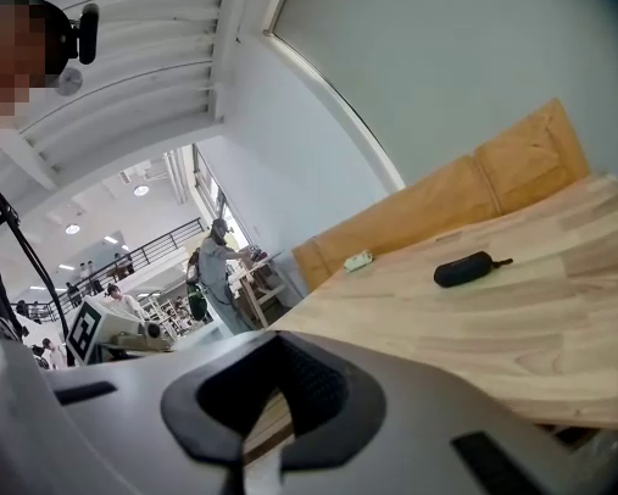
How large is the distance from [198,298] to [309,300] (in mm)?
1341

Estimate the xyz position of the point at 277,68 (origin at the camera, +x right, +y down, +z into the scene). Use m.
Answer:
(-0.163, -1.186, 0.909)

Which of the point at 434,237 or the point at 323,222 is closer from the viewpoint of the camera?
the point at 434,237

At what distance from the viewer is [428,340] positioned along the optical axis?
0.35m

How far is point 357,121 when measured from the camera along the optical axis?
0.98m

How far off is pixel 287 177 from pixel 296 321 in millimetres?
1117

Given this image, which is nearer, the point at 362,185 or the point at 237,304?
the point at 362,185

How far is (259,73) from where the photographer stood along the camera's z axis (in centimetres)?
101.6

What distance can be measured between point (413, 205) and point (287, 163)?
0.97 meters

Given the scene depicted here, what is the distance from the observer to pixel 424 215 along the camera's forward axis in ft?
2.62

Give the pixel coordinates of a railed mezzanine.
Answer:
[138, 255]

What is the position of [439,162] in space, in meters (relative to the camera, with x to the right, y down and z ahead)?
(0.683, -0.420, 0.819)

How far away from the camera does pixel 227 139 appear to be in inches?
71.57

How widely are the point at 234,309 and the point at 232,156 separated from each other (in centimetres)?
177.0

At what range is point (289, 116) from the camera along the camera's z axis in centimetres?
108.8

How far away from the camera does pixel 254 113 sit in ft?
4.26

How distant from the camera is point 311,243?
154.1 cm

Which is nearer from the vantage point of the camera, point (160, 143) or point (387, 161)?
point (387, 161)
